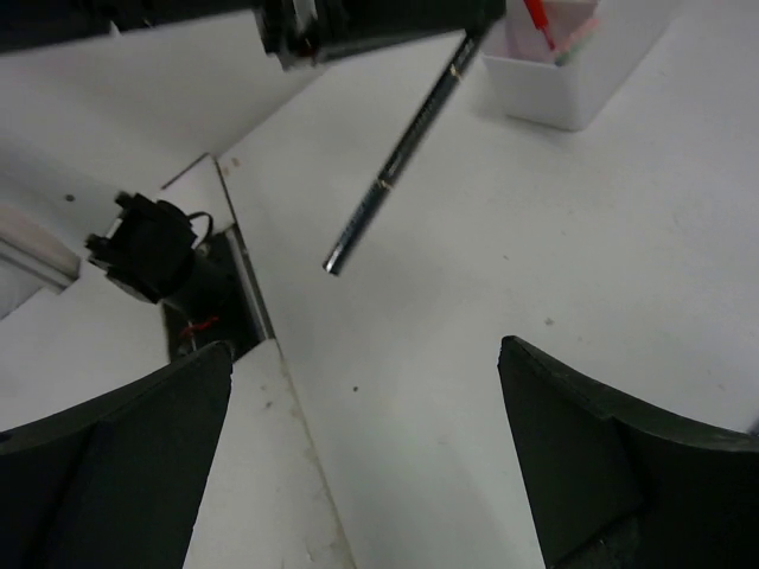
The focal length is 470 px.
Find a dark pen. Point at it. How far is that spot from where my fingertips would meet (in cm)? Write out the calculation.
Where the fingertips would meet: at (365, 348), depth: about 14.9 cm
Dark pen: at (397, 160), depth: about 21.4 cm
Ahead = object depth - fingertip depth = 21.4 - 14.9 = 6.5 cm
Right of the fingertips: about 1.3 cm
Down from the fingertips: about -7.7 cm
Total distance = sqrt(ahead^2 + right^2 + down^2) = sqrt(6.5^2 + 1.3^2 + (-7.7)^2) = 10.2 cm
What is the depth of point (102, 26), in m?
0.164
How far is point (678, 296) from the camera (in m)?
0.306
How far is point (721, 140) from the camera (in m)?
0.347
